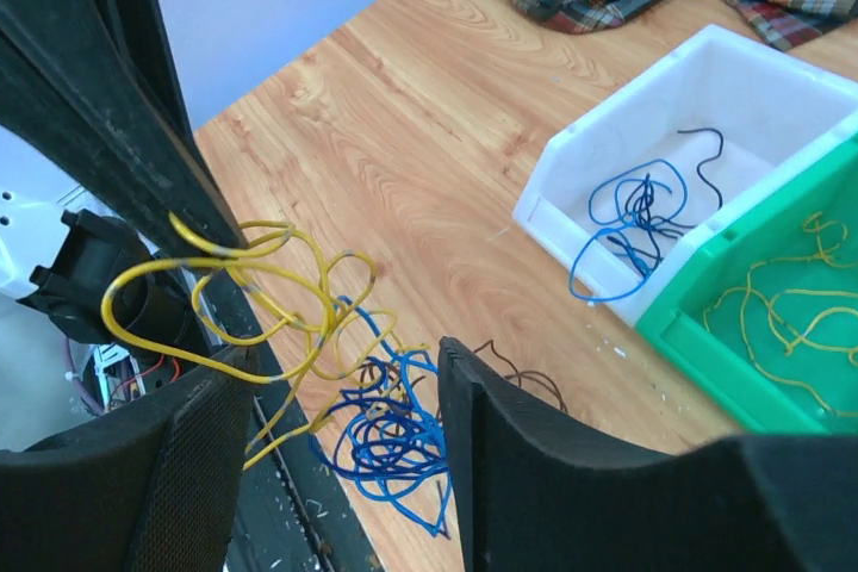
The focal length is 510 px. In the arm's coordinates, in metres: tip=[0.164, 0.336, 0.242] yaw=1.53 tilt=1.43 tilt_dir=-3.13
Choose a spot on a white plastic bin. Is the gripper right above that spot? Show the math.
White plastic bin: pixel (783, 107)
Spot straight below the gripper: (349, 350)
Offset right in the picture ~ 0.233 m
Offset up in the picture ~ 0.214 m
Picture right, in the arm's axes = (cos(yaw), sin(yaw)) = (cos(1.53), sin(1.53)) = (0.041, 0.999)
Picture up, in the arm's axes = (-sin(yaw), cos(yaw)) = (-0.999, 0.041)
Move = offset right * picture right + offset up * picture up = 0.233 * (0.041, 0.999) + 0.214 * (-0.999, 0.041) = (-0.204, 0.242) m
Goal = tip + move = (0.164, 0.336) + (-0.204, 0.242) = (-0.040, 0.578) m
Length of the move = sqrt((-0.204)**2 + 0.242**2) = 0.317 m
Lined up (within 0.02 m)? 0.317 >= 0.02, so no
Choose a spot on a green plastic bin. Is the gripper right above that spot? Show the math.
Green plastic bin: pixel (835, 190)
Spot straight below the gripper: (349, 350)
Offset right in the picture ~ 0.237 m
Offset up in the picture ~ 0.147 m
Picture right, in the arm's axes = (cos(yaw), sin(yaw)) = (cos(1.53), sin(1.53)) = (0.041, 0.999)
Picture up, in the arm's axes = (-sin(yaw), cos(yaw)) = (-0.999, 0.041)
Move = offset right * picture right + offset up * picture up = 0.237 * (0.041, 0.999) + 0.147 * (-0.999, 0.041) = (-0.137, 0.243) m
Goal = tip + move = (0.164, 0.336) + (-0.137, 0.243) = (0.027, 0.579) m
Length of the move = sqrt((-0.137)**2 + 0.243**2) = 0.279 m
Lined up (within 0.02 m)? 0.279 >= 0.02, so no
